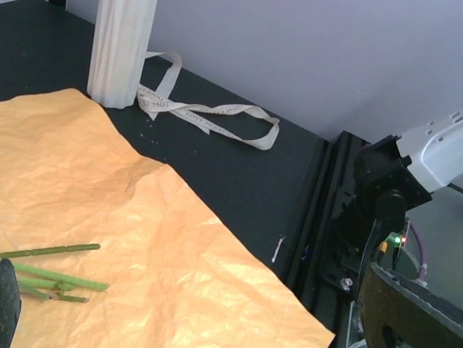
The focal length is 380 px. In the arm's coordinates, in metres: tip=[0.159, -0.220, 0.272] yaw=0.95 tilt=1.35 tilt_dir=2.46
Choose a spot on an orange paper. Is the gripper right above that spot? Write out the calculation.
Orange paper: at (25, 172)
Spot straight below the gripper: below the image
Error right in the image ≈ -0.143 m
Error up in the image ≈ 0.285 m
Image right, in the arm's axes = (cos(yaw), sin(yaw)) = (cos(0.95), sin(0.95)) = (0.582, 0.813)
Image up, in the arm's axes = (-sin(yaw), cos(yaw)) = (-0.813, 0.582)
Move = error right * image right + error up * image up = -0.143 * (0.582, 0.813) + 0.285 * (-0.813, 0.582) = (-0.315, 0.050) m
New position = tip + move = (0.159, -0.220) + (-0.315, 0.050) = (-0.156, -0.170) m
Distance to move = sqrt((-0.315)^2 + 0.050^2) = 0.319 m
Lined up (within 0.02 m)? 0.319 >= 0.02, so no
